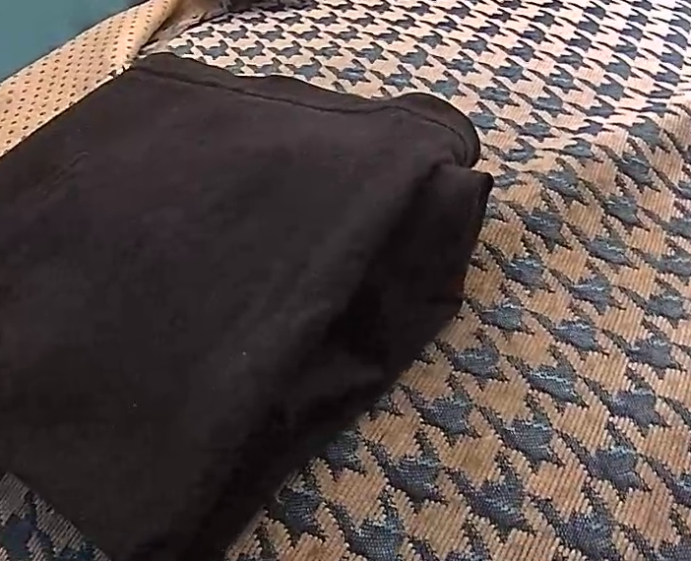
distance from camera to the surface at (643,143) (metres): 0.28
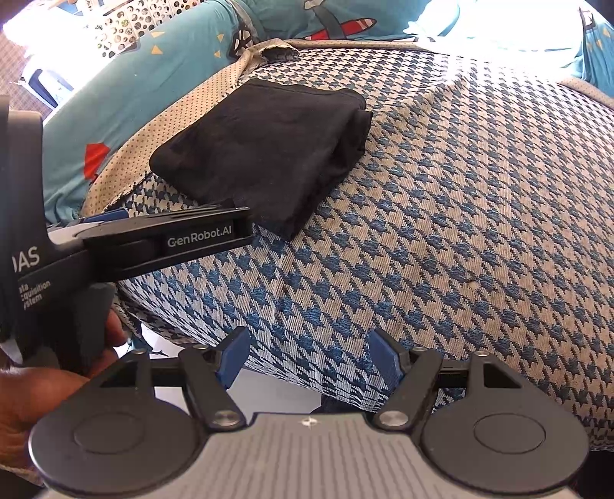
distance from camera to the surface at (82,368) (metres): 0.10
